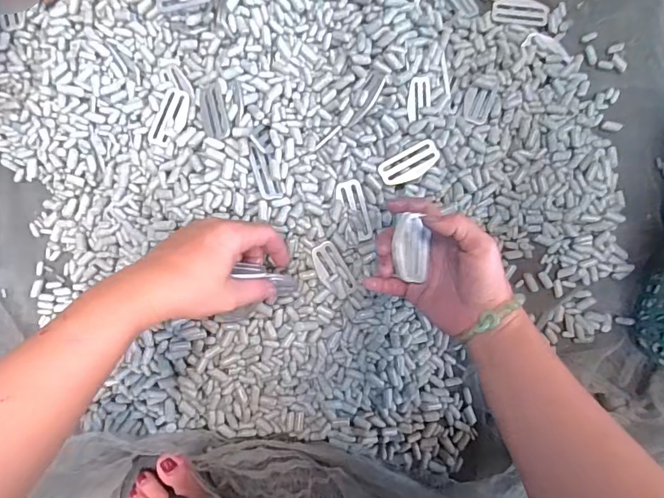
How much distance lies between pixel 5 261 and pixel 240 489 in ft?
1.119

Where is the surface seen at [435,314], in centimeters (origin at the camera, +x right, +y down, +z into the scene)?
(8.7, 5.5, 36.6)

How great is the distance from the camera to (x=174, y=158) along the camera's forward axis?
0.417 meters

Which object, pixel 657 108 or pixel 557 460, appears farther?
pixel 657 108

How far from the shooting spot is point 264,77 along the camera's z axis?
42.3 cm

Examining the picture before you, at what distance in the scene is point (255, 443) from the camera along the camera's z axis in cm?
43.0

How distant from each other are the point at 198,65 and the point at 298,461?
39.5cm

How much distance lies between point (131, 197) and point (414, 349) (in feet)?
1.066

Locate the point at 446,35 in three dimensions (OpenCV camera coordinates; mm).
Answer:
(120, -223, 457)

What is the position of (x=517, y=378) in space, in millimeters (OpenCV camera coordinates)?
(134, 93, 313)

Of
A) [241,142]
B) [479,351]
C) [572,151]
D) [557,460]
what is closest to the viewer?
[557,460]

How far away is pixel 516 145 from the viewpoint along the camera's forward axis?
460 mm

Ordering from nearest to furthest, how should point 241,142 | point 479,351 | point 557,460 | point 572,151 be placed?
point 557,460
point 479,351
point 241,142
point 572,151

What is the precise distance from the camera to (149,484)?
0.438 metres

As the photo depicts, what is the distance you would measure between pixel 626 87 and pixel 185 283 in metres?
0.491

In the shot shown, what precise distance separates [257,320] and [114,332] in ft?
0.524

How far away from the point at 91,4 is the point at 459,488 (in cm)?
60.4

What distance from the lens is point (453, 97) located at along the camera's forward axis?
45.3cm

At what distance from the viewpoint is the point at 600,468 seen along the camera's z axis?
0.268m

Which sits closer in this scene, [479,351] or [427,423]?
[479,351]

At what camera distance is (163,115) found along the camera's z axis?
16.67 inches

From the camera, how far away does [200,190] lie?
405 millimetres

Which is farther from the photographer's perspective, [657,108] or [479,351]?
[657,108]
